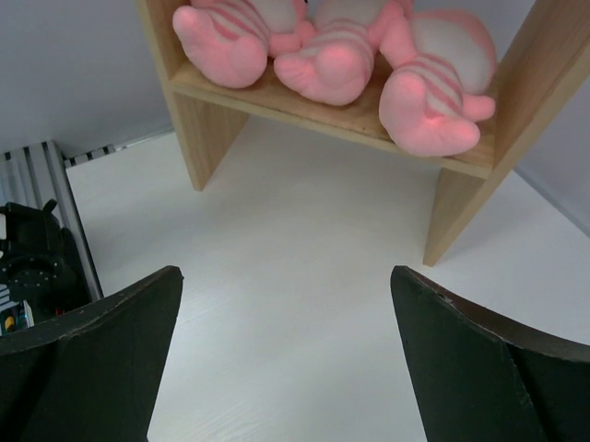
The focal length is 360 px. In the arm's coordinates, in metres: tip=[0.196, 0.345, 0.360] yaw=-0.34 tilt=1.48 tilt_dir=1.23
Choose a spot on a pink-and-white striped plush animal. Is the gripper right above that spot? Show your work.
Pink-and-white striped plush animal: at (330, 71)
Where the gripper would land: (275, 404)
Offset right in the picture ≈ 0.041 m
Offset up in the picture ≈ 0.244 m
Picture right, in the arm's axes = (cos(yaw), sin(yaw)) = (cos(-0.34), sin(-0.34)) = (0.943, -0.333)
Picture up, in the arm's axes = (-sin(yaw), cos(yaw)) = (0.333, 0.943)
Move = offset right × picture right + offset up × picture up = 0.041 × (0.943, -0.333) + 0.244 × (0.333, 0.943) = (0.120, 0.216) m
Goal = tip + move = (0.196, 0.345) + (0.120, 0.216) = (0.316, 0.561) m
Distance to move = √(0.120² + 0.216²) = 0.247 m
Lined up (within 0.02 m)? 0.247 ≥ 0.02, so no
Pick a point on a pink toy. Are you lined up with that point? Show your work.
Pink toy: at (439, 51)
Where the gripper would land: (275, 404)
Offset right in the picture ≈ 0.146 m
Offset up in the picture ≈ 0.266 m
Picture right, in the arm's axes = (cos(yaw), sin(yaw)) = (cos(-0.34), sin(-0.34)) = (0.943, -0.333)
Picture up, in the arm's axes = (-sin(yaw), cos(yaw)) = (0.333, 0.943)
Move = offset right × picture right + offset up × picture up = 0.146 × (0.943, -0.333) + 0.266 × (0.333, 0.943) = (0.226, 0.202) m
Goal = tip + move = (0.196, 0.345) + (0.226, 0.202) = (0.422, 0.547) m
Distance to move = √(0.226² + 0.202²) = 0.303 m
Lined up (within 0.02 m)? 0.303 ≥ 0.02, so no
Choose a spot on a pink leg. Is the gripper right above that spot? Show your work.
Pink leg: at (232, 62)
Where the gripper would land: (275, 404)
Offset right in the picture ≈ -0.055 m
Offset up in the picture ≈ 0.276 m
Picture right, in the arm's axes = (cos(yaw), sin(yaw)) = (cos(-0.34), sin(-0.34)) = (0.943, -0.333)
Picture up, in the arm's axes = (-sin(yaw), cos(yaw)) = (0.333, 0.943)
Move = offset right × picture right + offset up × picture up = -0.055 × (0.943, -0.333) + 0.276 × (0.333, 0.943) = (0.040, 0.279) m
Goal = tip + move = (0.196, 0.345) + (0.040, 0.279) = (0.236, 0.624) m
Distance to move = √(0.040² + 0.279²) = 0.282 m
Lined up (within 0.02 m)? 0.282 ≥ 0.02, so no
